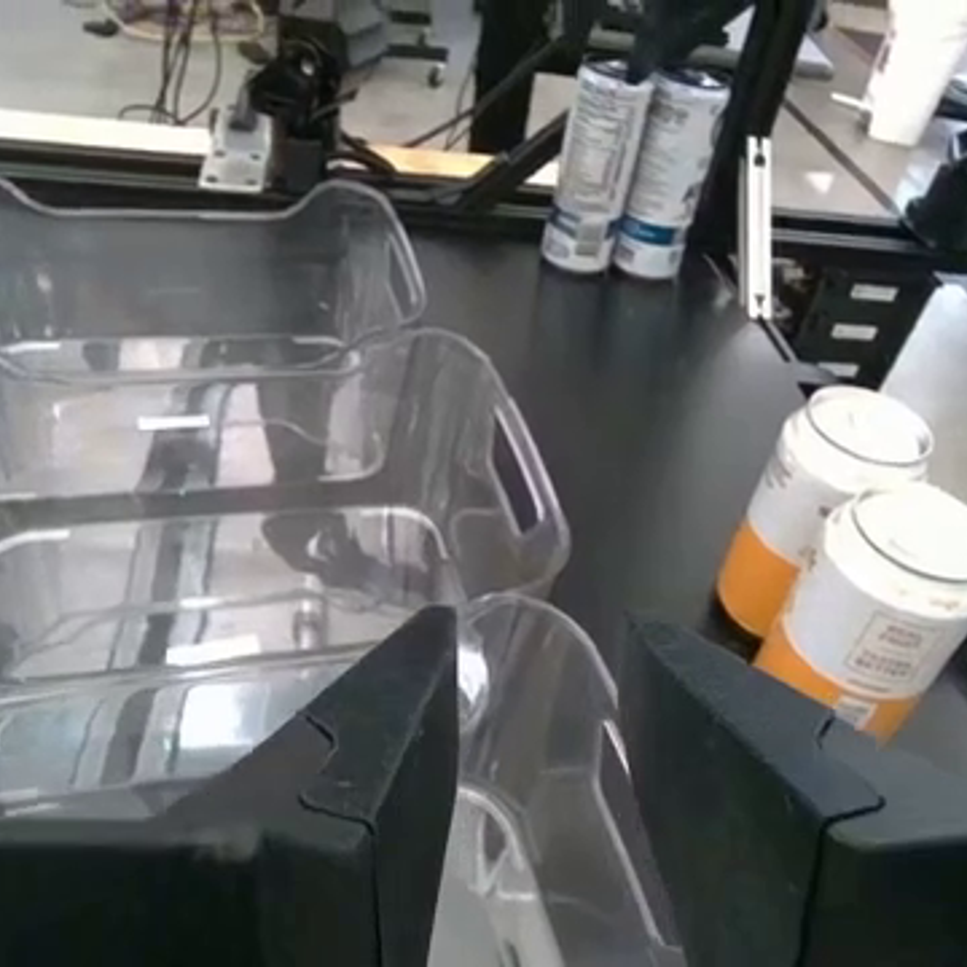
Estimate how far from the lens the orange can at x=852, y=441 is. [centimetres] Answer in a sentence.
=> It's about 36.5 centimetres away.
So is the orange can at x=852, y=441 left of the fingers, or right of them? Tell me briefly.
=> Right, judging by the image.
